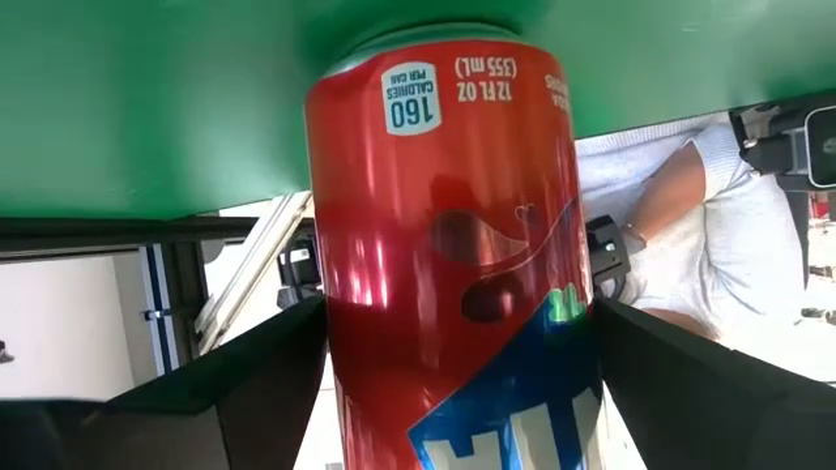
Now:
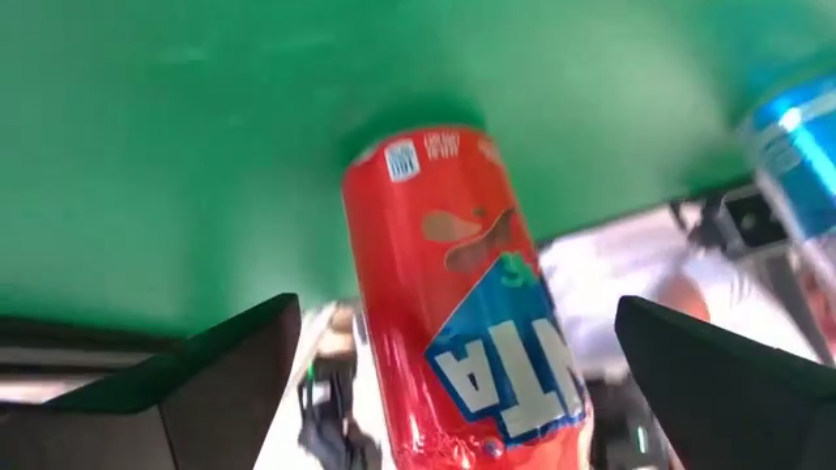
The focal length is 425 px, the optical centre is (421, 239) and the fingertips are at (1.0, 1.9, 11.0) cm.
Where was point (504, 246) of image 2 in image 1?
[556, 275]
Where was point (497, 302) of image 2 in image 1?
[529, 372]
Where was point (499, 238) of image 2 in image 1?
[551, 261]
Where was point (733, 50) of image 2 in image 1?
out of view
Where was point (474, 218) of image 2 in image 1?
[519, 226]
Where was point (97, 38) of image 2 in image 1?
out of view
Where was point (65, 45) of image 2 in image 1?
out of view
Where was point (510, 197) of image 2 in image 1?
[572, 176]
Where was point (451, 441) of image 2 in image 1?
out of view
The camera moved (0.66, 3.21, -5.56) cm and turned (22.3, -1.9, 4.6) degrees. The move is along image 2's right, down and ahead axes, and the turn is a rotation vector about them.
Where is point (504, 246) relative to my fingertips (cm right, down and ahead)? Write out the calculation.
Match in image 1: (556, 275)
Lens distortion: small
Without the rotation = (556, 275) rotated by (-22.3, 1.9, -4.6) degrees = (598, 444)
Shift in y = 444 − 246 = 198 px
Pixels from centre = 444 − 239 = 205 px
Depth = (focal length × move down − pixels from centre × move ahead) / shift = (425 × 3.21 − 205 × (-5.56)) / 198 = (1364.25 − (-1139.8)) / 198 = 2504.05 / 198 = 12.6 cm
Right of the camera = (x − centre x) × depth / focal length = (504 − 421) × 12.6 / 425 = 2.5 cm
Down from the camera = (y − centre y) × depth / focal length = (246 − 239) × 12.6 / 425 = 0.2 cm
From the fingertips = (right, down, depth) − fingertips = (2.5, 0.2, 12.6) − (1.0, 1.9, 11.0) = (1.5, -1.7, 1.6) cm
Between the fingers? no
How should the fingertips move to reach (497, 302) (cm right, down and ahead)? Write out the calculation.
Match in image 1: (529, 372)
Lens distortion: small
Without the rotation = (529, 372) rotated by (-22.3, 1.9, -4.6) degrees = (592, 581)
Shift in y = 581 − 302 = 279 px
Pixels from centre = 581 − 239 = 342 px
Depth = (focal length × move down − pixels from centre × move ahead) / shift = (425 × 3.21 − 342 × (-5.56)) / 279 = (1364.25 − (-1901.52)) / 279 = 3265.77 / 279 = 11.7 cm
Right of the camera = (x − centre x) × depth / focal length = (497 − 421) × 11.7 / 425 = 2.1 cm
Down from the camera = (y − centre y) × depth / focal length = (302 − 239) × 11.7 / 425 = 1.7 cm
From the fingertips = (right, down, depth) − fingertips = (2.1, 1.7, 11.7) − (1.0, 1.9, 11.0) = (1.1, -0.2, 0.7) cm
Between the fingers? maybe
